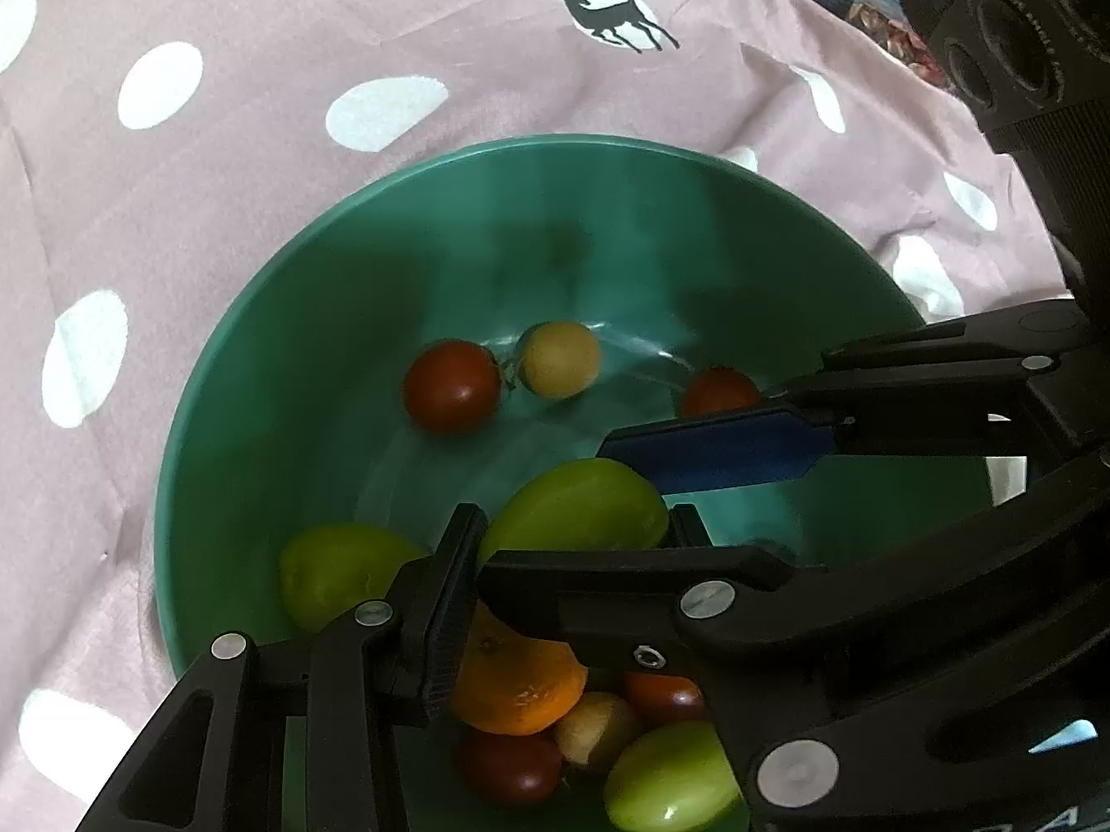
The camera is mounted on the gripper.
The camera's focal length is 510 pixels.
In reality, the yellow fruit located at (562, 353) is 3 cm wide.
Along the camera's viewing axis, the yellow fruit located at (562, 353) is 16 cm out.
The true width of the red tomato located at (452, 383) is 3 cm.
